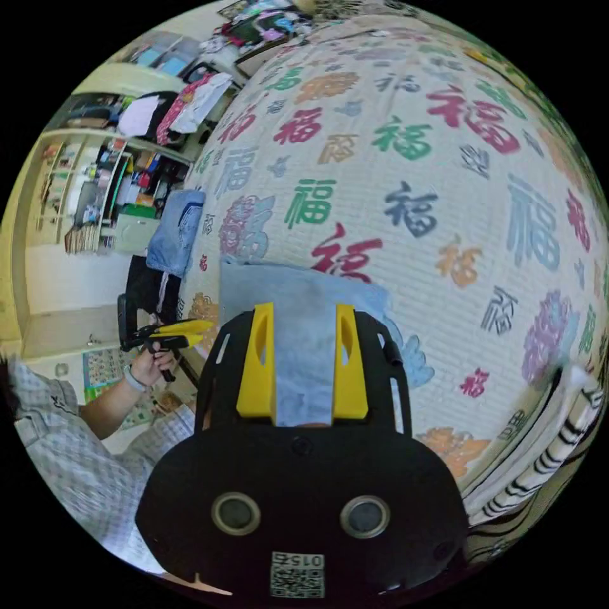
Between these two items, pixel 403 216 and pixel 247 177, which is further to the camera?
pixel 247 177

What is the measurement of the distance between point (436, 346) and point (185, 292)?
2.285 ft

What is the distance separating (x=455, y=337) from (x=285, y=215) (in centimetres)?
35.3

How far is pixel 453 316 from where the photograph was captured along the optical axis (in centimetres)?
20.0

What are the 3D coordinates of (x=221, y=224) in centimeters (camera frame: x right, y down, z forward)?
(-22.5, -22.3, 41.0)

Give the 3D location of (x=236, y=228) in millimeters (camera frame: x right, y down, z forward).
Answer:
(-169, -193, 383)

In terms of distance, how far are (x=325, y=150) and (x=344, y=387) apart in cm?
39.2

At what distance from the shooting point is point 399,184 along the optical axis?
21.3 cm

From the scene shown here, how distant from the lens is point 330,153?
0.261 metres

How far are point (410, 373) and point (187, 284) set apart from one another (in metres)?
0.659

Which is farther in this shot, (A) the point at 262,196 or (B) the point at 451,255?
(A) the point at 262,196

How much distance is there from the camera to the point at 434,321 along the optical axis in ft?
0.701

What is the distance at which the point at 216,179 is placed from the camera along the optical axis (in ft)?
1.408

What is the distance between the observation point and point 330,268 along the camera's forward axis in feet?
0.922

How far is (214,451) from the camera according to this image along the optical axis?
0.041m

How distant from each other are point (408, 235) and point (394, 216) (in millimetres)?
36

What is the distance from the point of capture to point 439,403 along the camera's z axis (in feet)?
0.696

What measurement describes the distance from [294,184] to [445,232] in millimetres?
280

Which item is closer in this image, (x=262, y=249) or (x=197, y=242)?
(x=262, y=249)

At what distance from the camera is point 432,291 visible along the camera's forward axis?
0.696 feet

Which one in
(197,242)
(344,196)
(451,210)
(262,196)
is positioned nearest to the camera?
(451,210)

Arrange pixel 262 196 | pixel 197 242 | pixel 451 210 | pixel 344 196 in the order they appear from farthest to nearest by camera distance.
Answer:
pixel 197 242 → pixel 262 196 → pixel 344 196 → pixel 451 210

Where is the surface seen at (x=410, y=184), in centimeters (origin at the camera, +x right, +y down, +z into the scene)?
(15.4, -18.7, 20.6)
